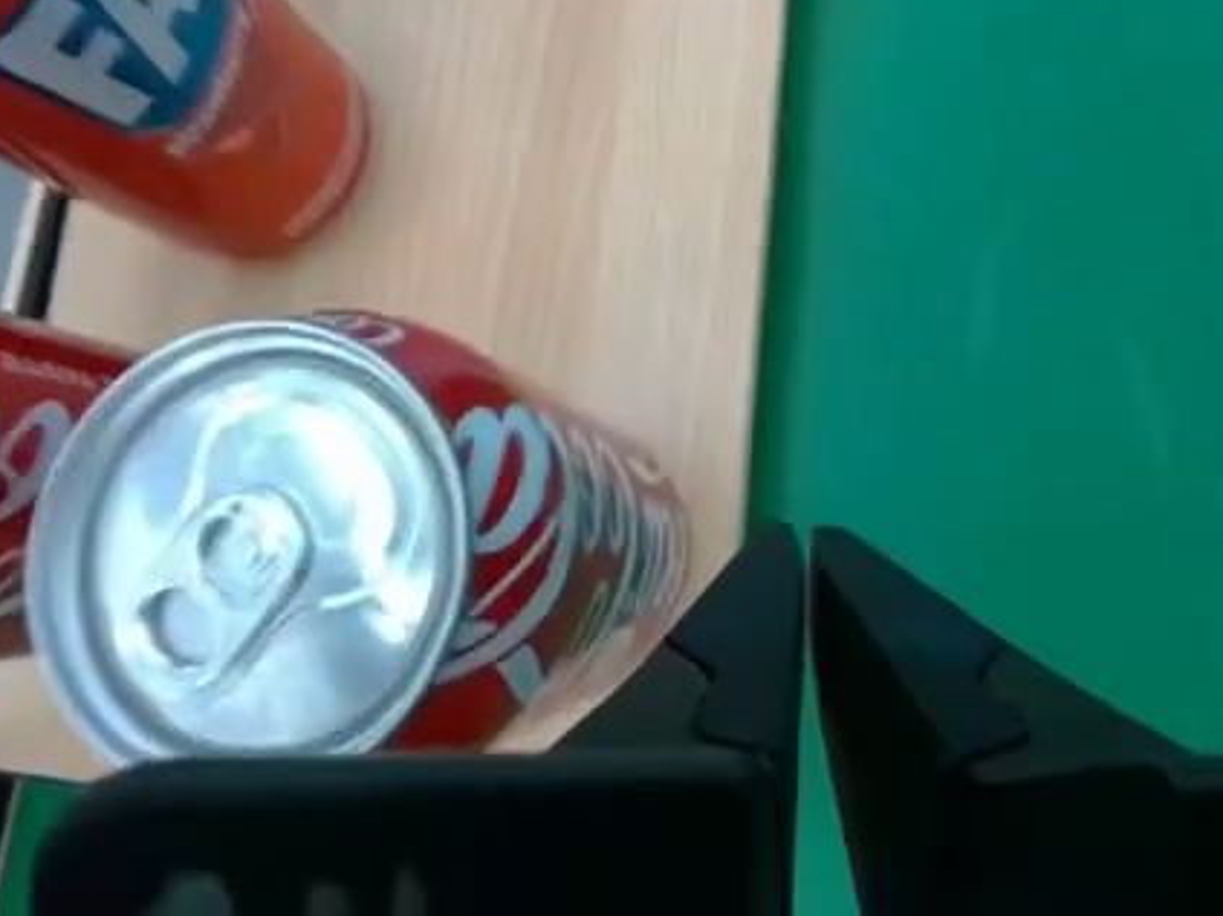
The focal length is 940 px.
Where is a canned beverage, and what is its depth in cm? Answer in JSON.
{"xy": [41, 7], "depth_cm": 15.0}
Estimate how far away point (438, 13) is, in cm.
25.9
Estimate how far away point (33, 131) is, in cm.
16.8
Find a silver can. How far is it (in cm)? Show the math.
Position in the image: (247, 567)
Endpoints: (29, 551), (465, 529)
Apparent span = √((465 − 29)² + (551 − 529)²) = 437 px
Actual span ≈ 5.1 cm
Depth = focal length × actual span ÷ apparent span = 940 × 5.1 ÷ 437 = 11.0 cm
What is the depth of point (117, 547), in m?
0.109
